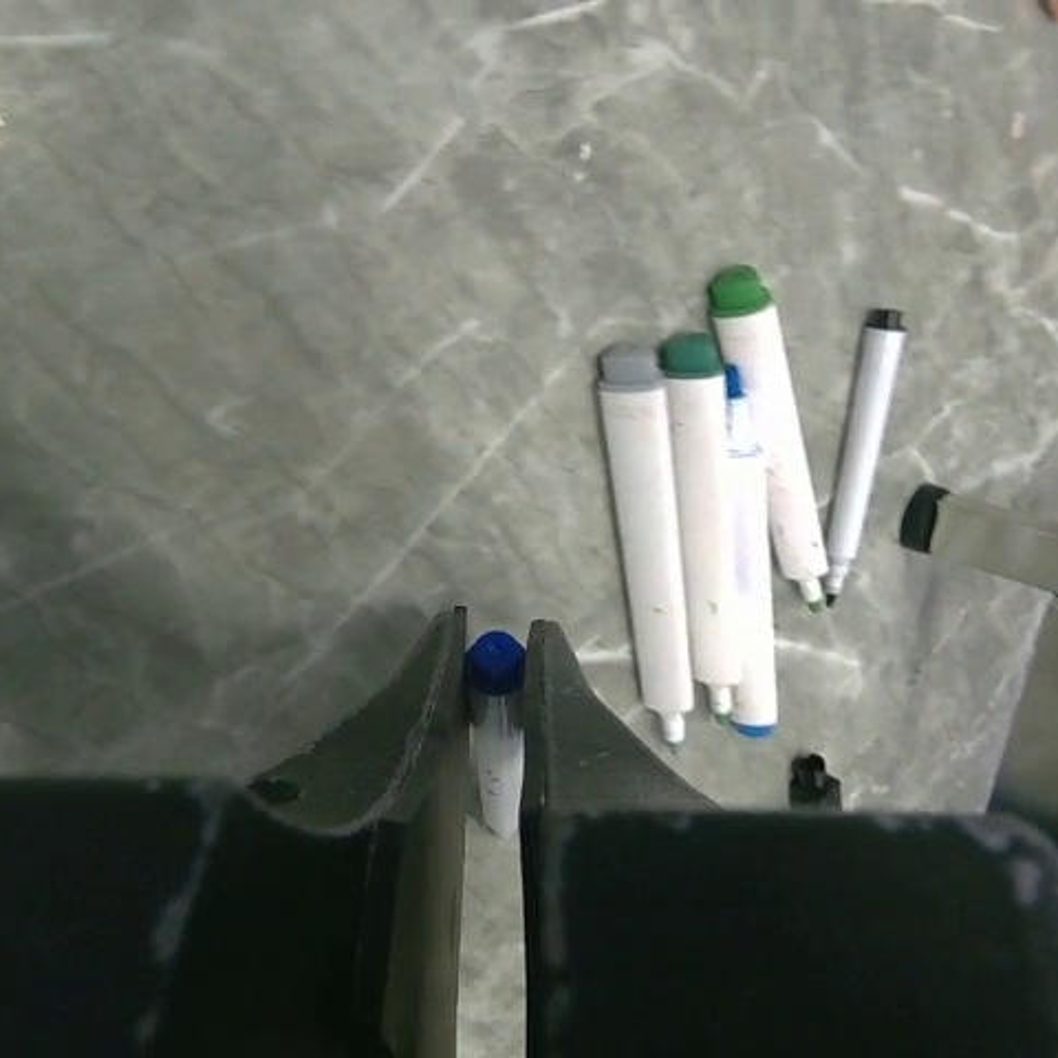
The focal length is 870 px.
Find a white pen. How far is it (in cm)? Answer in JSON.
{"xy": [884, 336], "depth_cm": 23.0}
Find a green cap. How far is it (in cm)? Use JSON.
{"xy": [737, 287], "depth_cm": 18.3}
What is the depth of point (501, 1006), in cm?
22.0
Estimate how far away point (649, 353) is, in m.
0.17
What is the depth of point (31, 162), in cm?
10.1
